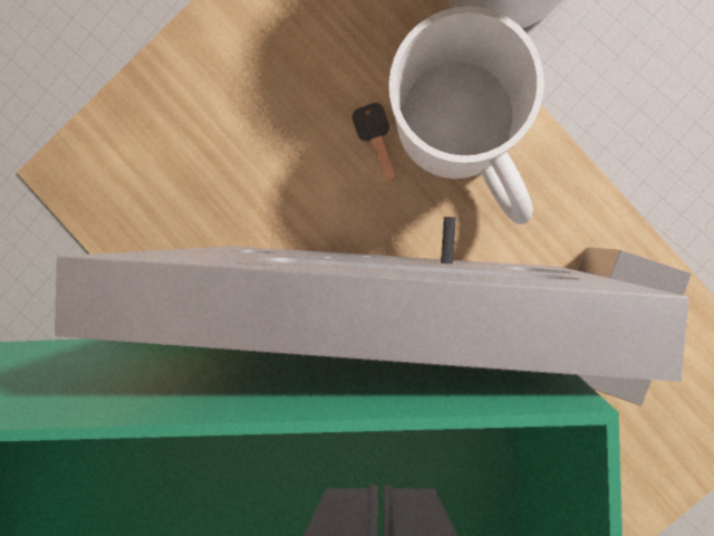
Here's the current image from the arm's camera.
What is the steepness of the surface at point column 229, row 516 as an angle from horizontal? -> 0°
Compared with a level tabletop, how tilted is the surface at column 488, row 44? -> 90°
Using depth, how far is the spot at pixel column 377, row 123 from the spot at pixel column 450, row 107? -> 1.7 in
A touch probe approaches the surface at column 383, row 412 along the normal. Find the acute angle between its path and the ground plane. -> 0°
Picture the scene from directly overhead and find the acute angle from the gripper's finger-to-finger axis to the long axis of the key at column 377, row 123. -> 71°
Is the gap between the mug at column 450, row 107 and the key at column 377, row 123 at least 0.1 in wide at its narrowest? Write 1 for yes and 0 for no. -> 1
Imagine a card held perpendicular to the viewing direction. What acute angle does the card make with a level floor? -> 7°
